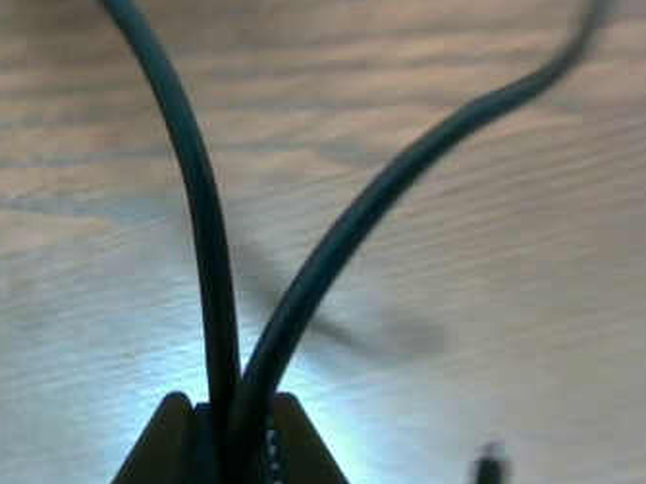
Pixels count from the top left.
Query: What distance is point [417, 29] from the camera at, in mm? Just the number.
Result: 238
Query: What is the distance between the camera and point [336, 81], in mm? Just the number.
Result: 231
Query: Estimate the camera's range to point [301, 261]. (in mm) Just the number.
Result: 236
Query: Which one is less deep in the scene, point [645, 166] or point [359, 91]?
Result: point [359, 91]
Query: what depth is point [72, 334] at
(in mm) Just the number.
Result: 215
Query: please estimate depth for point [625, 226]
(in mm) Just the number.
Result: 272
